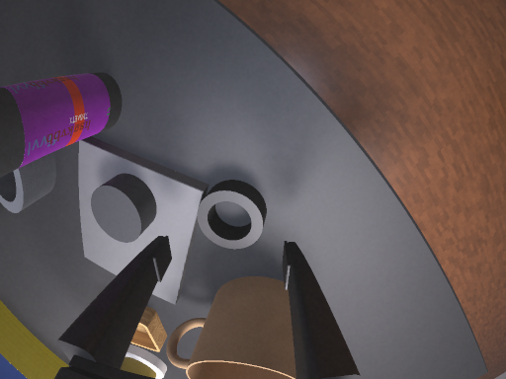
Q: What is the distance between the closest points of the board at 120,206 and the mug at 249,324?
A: 2.0cm
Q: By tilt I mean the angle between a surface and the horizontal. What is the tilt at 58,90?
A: 90 degrees
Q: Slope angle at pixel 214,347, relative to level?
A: 90 degrees
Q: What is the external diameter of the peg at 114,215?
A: 4.9cm
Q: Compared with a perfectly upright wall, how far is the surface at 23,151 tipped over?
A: 1 degree
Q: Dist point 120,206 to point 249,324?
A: 12.8cm
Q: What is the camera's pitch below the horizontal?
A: 63 degrees
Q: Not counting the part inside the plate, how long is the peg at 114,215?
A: 2.4cm
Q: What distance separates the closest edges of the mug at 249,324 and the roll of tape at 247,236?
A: 4.6cm
